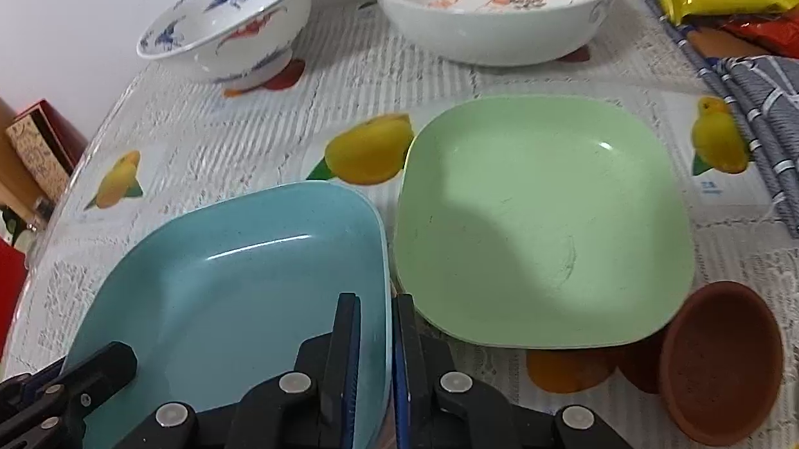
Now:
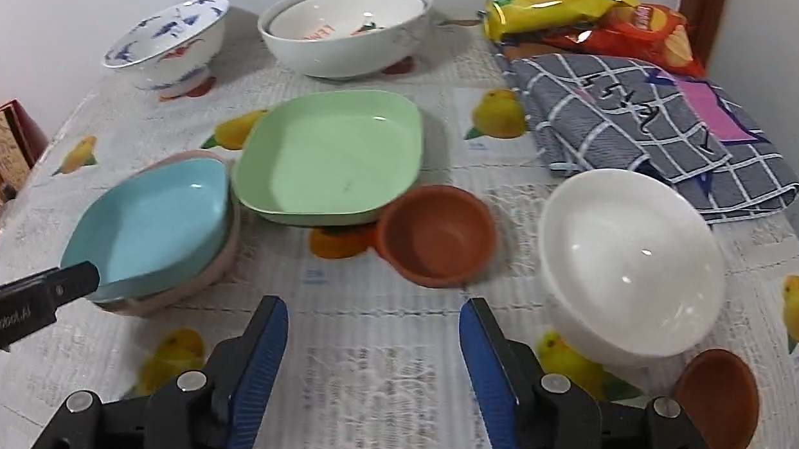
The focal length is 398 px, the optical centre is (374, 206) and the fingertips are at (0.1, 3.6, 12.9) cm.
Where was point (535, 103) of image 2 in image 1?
[771, 132]
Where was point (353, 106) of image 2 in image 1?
[555, 123]
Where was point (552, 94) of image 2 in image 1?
[797, 125]
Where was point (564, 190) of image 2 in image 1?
out of view
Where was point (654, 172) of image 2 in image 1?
out of view
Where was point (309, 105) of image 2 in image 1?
[481, 117]
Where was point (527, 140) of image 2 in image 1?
[754, 176]
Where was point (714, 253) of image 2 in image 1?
out of view
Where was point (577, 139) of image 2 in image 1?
out of view
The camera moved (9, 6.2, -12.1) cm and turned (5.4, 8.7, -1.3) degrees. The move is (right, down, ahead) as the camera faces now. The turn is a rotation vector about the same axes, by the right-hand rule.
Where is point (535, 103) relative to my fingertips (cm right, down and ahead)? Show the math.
Same point in image 1: (771, 132)
Lens distortion: too large to triangulate
Depth ≈ 31.2 cm
Right of the camera ≈ 13.8 cm
Down from the camera ≈ -8.8 cm
Offset = (right, down, depth) - fingertips = (13.8, -8.8, 31.2) - (0.1, 3.6, 12.9) = (13.7, -12.4, 18.3) cm
Would the fingertips close on that exact spot? no
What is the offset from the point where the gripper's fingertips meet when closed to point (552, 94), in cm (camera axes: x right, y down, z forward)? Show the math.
Same point in image 1: (797, 125)
Lens distortion: too large to triangulate
Depth ≈ 28.8 cm
Right of the camera ≈ 14.3 cm
Down from the camera ≈ -9.0 cm
Offset = (right, down, depth) - fingertips = (14.3, -9.0, 28.8) - (0.1, 3.6, 12.9) = (14.2, -12.6, 15.9) cm
Would the fingertips close on that exact spot? no
